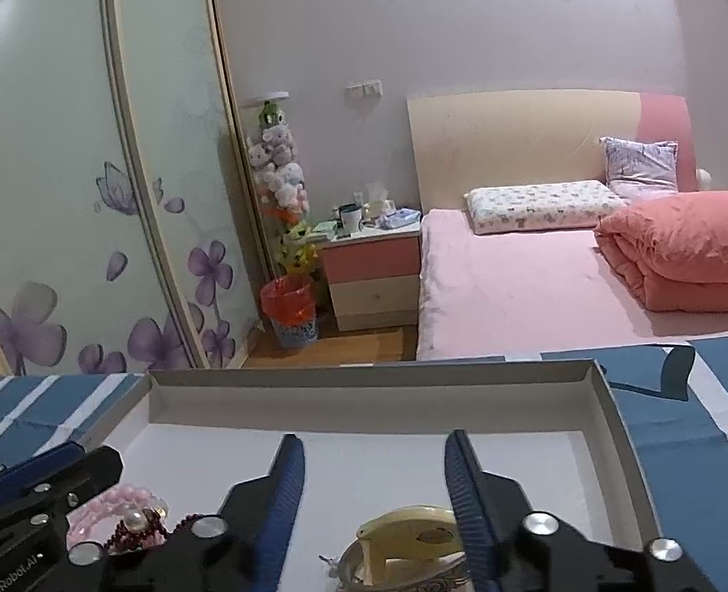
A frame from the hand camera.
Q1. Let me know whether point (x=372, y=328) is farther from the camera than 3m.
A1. Nope

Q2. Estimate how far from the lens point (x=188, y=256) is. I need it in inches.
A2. It's roughly 63.9in from the lens.

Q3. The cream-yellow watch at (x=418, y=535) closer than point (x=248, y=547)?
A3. Nope

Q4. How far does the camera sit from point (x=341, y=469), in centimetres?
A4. Close to 23.1cm.

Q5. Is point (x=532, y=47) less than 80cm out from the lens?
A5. Nope

